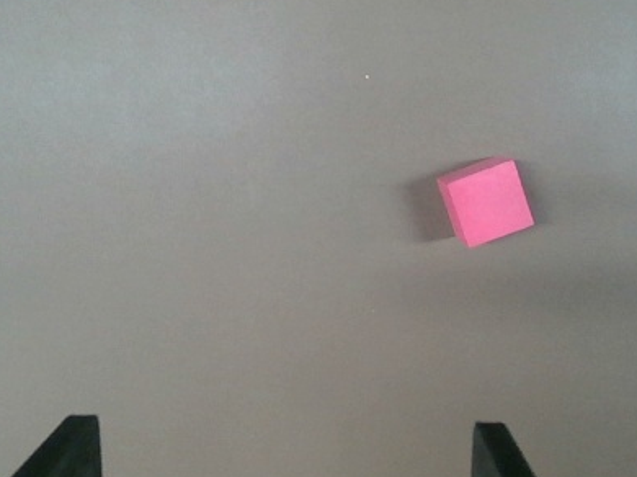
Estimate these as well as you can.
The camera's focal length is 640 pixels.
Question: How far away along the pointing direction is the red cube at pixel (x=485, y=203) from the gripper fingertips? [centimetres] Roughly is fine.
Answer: The red cube at pixel (x=485, y=203): 37 centimetres.

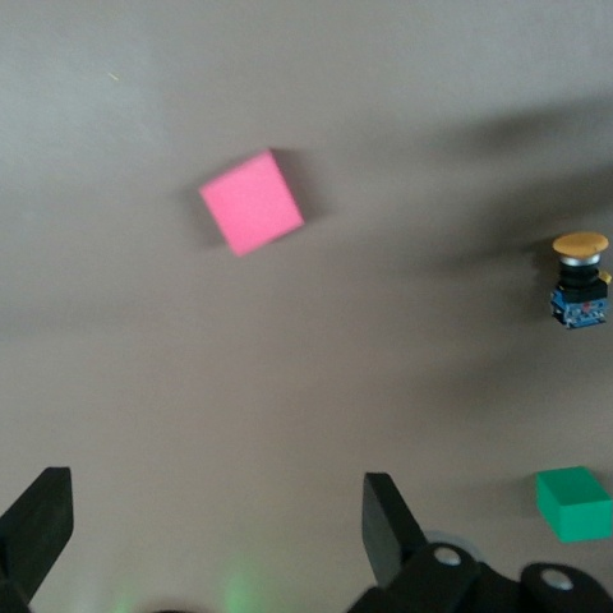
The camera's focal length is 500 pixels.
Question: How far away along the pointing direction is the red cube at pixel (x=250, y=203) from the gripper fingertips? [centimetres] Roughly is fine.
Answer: The red cube at pixel (x=250, y=203): 23 centimetres.

